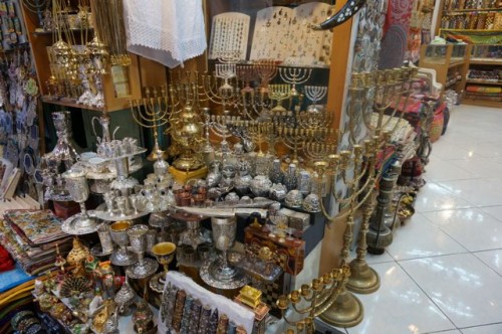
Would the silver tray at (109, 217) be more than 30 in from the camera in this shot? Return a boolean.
true
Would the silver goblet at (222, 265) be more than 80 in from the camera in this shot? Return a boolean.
false
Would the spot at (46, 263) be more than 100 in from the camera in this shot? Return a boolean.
false
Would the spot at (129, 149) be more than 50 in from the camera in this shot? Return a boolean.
true
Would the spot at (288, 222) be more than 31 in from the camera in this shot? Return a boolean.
true
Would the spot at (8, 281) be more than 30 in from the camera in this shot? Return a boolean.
true
